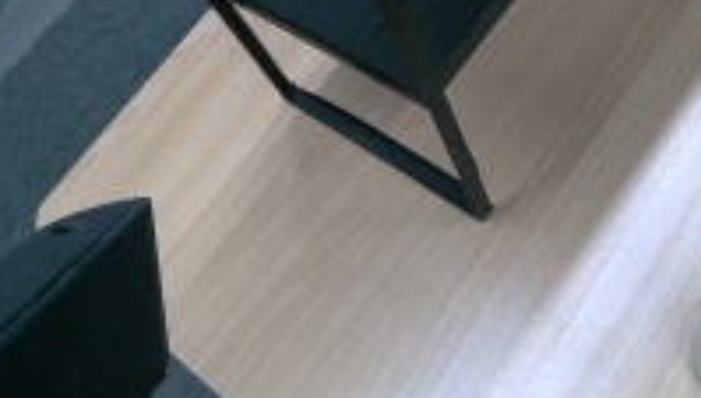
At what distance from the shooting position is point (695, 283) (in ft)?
1.688

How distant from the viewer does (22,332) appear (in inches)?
2.72

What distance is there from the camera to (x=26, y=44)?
182.5 centimetres

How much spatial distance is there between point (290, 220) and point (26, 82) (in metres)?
1.330

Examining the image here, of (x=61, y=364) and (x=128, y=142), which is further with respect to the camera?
(x=128, y=142)

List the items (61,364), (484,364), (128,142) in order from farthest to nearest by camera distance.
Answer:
(128,142) > (484,364) > (61,364)

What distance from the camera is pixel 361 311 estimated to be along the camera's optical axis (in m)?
0.593

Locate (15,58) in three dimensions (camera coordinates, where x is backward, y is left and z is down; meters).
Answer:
(-1.812, 0.755, -0.322)

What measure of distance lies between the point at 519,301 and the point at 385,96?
0.721 ft

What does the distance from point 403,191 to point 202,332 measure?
0.197 meters

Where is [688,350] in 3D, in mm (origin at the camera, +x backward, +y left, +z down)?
(-499, -229, 103)

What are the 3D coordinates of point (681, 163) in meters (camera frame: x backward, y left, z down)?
(-0.553, -0.249, -0.026)

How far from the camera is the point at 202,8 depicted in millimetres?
1688

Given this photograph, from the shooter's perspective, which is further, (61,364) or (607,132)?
(607,132)

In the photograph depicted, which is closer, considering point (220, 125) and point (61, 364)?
point (61, 364)

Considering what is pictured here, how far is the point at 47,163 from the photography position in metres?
1.642

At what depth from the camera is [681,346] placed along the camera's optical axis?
1.642 feet

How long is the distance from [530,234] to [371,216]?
0.429ft

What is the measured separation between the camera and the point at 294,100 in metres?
0.689

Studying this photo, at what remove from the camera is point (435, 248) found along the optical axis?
59.4 centimetres

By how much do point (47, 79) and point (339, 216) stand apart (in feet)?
4.334

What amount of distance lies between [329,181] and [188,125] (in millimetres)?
161

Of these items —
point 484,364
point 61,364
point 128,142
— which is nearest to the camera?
point 61,364
